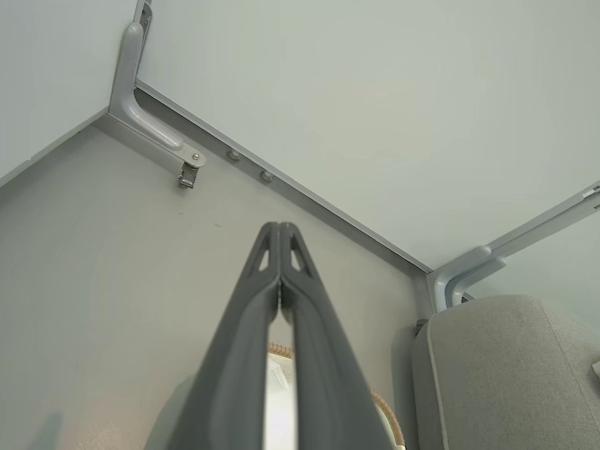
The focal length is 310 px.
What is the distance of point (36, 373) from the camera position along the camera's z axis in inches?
13.08

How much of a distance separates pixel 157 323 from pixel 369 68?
551 millimetres

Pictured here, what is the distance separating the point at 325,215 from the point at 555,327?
513 millimetres

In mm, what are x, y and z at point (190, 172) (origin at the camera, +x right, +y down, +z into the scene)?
(-215, -104, 585)

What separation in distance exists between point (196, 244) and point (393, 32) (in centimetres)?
49.6

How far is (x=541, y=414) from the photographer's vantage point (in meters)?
0.437

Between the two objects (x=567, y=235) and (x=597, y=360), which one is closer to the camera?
(x=597, y=360)

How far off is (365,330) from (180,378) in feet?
1.369

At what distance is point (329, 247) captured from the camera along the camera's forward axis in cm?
78.5

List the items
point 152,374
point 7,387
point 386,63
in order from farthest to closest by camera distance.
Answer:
point 386,63 > point 152,374 > point 7,387

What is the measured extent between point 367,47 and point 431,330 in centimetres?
55.2

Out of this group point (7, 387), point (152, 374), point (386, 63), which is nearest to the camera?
point (7, 387)

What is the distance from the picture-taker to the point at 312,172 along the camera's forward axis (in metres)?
0.704

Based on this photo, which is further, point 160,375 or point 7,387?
point 160,375

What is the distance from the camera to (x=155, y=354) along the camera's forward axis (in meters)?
0.424

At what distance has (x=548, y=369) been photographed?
1.540 ft

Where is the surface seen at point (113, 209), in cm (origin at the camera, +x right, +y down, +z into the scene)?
(-32.2, -2.7, 49.8)

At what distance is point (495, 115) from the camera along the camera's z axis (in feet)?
1.897

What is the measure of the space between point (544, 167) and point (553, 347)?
35.2 centimetres

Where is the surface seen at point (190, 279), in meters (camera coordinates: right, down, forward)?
(-0.190, 0.094, 0.517)

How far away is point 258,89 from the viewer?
1.915 feet

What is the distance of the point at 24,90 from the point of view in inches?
11.77

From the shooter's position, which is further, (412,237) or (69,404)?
(412,237)
